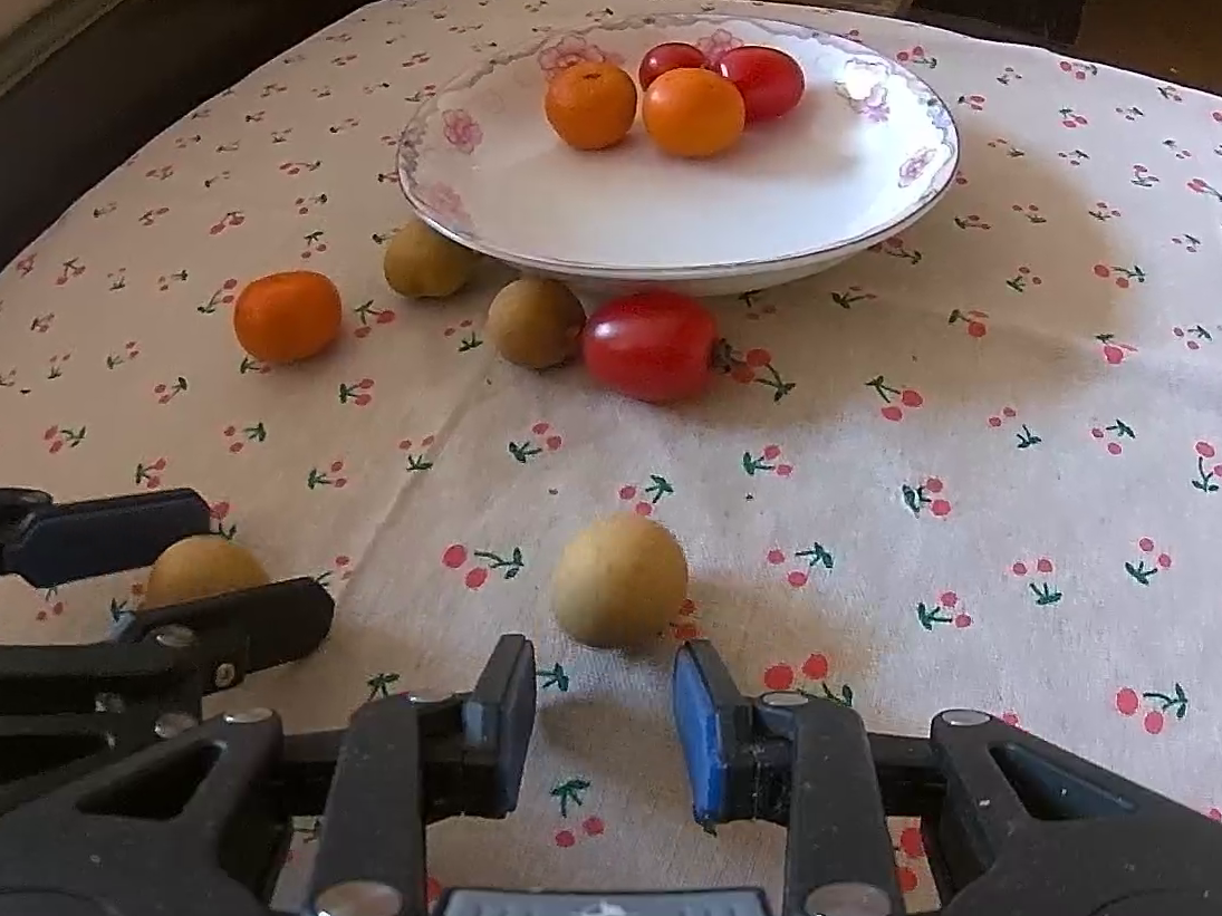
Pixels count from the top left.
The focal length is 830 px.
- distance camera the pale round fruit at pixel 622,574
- Roughly 161 mm
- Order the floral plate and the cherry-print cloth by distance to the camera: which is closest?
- The cherry-print cloth
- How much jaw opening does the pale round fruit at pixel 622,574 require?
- Roughly 26 mm
